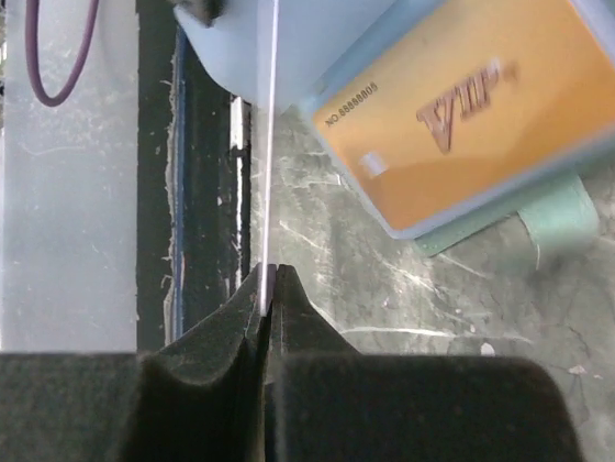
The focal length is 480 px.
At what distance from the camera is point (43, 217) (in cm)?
49.6

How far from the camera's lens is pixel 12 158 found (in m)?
0.583

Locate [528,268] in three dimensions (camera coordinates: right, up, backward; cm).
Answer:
(7.6, -1.3, -16.6)

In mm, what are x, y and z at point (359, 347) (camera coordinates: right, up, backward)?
(23, -52, -215)

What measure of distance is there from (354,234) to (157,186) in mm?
170

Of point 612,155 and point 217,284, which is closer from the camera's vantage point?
point 612,155

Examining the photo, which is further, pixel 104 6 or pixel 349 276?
pixel 104 6

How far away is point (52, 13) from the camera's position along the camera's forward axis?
19.22 inches

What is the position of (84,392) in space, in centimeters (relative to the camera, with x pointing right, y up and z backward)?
(-1.5, -1.1, -3.2)

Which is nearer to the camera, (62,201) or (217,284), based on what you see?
(217,284)

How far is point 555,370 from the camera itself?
161 millimetres

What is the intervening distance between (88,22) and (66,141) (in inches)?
4.48

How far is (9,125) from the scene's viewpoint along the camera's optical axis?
1.952 feet

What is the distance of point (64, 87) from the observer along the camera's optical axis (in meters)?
0.442

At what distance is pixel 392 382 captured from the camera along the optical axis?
0.032 m

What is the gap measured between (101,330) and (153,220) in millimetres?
126

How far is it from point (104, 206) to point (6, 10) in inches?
16.62

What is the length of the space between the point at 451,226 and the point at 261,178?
120 mm

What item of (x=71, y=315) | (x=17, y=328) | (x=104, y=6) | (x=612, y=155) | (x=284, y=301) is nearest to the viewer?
(x=284, y=301)

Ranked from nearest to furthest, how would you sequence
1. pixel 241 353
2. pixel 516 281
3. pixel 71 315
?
pixel 241 353 → pixel 516 281 → pixel 71 315

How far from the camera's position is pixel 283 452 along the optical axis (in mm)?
30

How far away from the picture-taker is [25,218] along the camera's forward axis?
0.542 meters

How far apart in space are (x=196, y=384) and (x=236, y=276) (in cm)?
23.5
